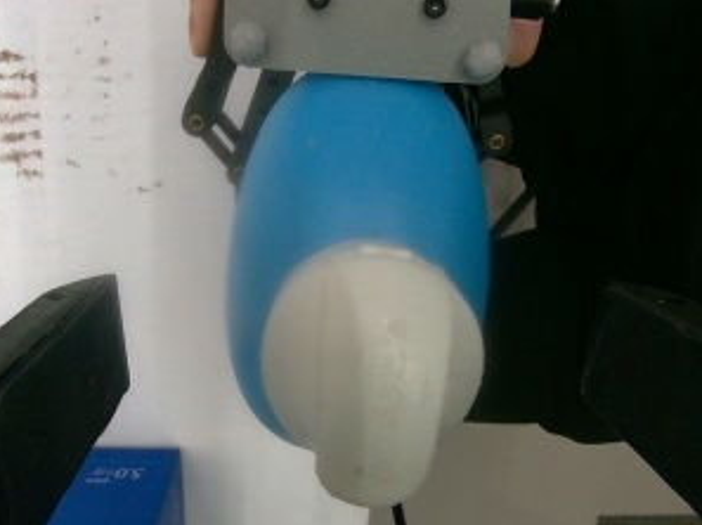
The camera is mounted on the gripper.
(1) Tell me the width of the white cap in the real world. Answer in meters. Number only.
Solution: 0.040
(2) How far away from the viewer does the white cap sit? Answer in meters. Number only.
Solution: 0.084
